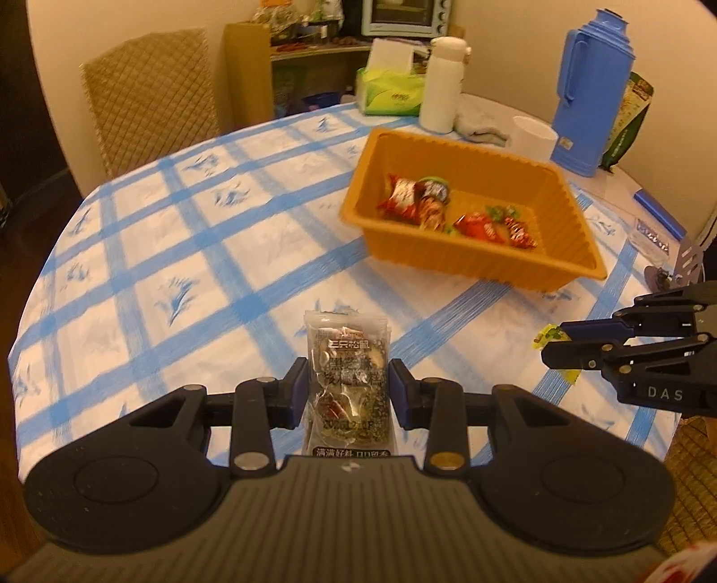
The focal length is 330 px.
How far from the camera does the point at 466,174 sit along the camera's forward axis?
422mm

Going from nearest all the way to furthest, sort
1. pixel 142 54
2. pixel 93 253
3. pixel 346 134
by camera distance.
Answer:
pixel 93 253 < pixel 346 134 < pixel 142 54

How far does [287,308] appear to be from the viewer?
30.3 cm

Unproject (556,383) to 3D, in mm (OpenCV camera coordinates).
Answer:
(192, 92, 259)

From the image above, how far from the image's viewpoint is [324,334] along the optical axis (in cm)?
15.6

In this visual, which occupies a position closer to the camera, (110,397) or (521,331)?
(110,397)

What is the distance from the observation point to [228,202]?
1.328 ft

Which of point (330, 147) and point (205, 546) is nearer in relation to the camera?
point (205, 546)

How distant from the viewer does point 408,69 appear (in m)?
0.563

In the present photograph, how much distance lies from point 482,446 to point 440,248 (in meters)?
0.179

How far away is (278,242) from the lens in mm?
358

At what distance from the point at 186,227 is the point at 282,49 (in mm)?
811

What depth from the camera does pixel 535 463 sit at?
0.053 m

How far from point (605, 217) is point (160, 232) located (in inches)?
26.76

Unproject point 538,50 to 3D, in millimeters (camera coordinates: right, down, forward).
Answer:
(715, -887, 885)

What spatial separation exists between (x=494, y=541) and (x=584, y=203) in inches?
23.58

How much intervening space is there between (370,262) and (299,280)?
0.248 feet

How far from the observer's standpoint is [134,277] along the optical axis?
318mm

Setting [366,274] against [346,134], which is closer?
[366,274]

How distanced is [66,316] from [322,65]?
1.435 metres

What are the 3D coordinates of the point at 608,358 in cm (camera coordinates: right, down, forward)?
(14.3, 4.2, 14.1)

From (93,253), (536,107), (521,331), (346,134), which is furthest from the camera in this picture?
(536,107)

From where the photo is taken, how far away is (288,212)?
1.285 feet
